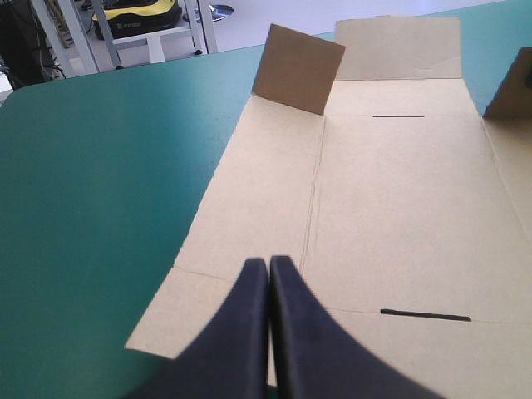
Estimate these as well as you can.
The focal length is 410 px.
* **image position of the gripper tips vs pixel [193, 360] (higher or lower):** higher
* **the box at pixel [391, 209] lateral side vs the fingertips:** right
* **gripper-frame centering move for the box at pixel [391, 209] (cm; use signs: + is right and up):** 11, -7
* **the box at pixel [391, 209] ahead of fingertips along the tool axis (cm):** 21
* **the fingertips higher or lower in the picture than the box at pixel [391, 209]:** lower
